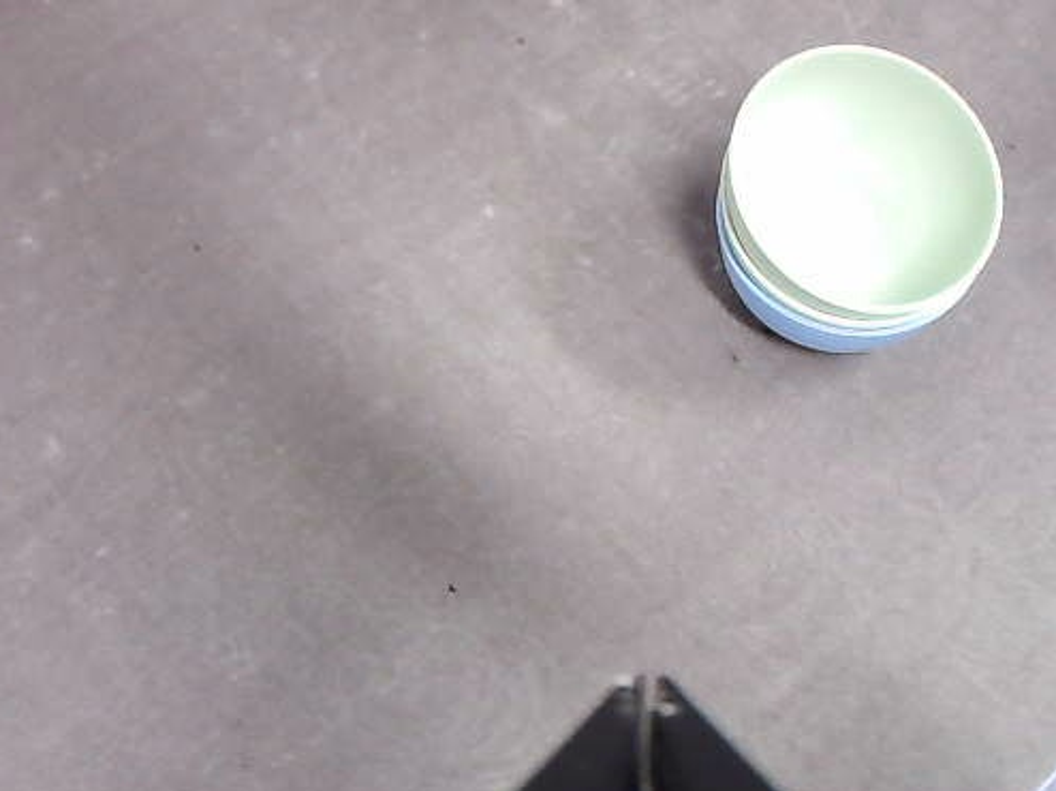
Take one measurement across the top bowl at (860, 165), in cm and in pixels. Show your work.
Actual size ~ 13.8 cm
Edges: (727, 180), (999, 180)
Size in the image = 999 - 727 = 272 px
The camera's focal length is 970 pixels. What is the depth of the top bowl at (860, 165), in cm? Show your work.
Depth = focal length * actual size / size in the image = 970 * 13.8 / 272 = 49.2 cm
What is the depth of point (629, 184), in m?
0.56
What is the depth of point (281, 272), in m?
0.53
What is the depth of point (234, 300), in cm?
52.1
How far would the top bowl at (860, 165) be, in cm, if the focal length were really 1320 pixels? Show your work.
Depth = focal length * actual size / size in the image = 1320 * 13.8 / 272 = 67.0 cm
